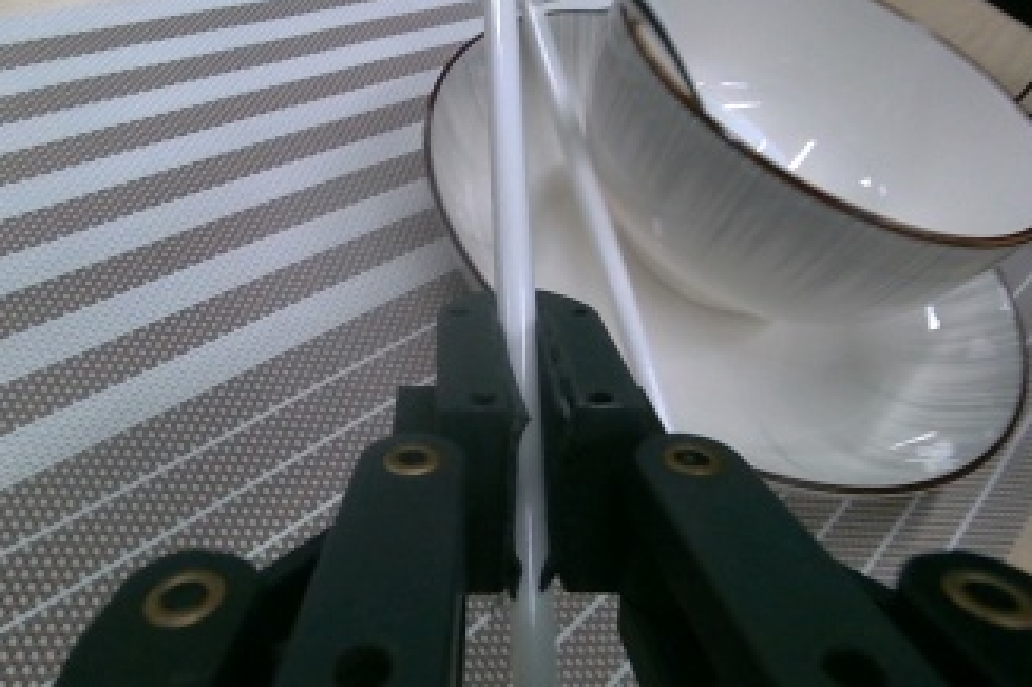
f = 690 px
- Does the bowl at column 821, row 194 measure less than 4.8 inches from side to side?
- yes
- hey which is further back, the bowl at column 821, row 194 or the saucer
- the saucer
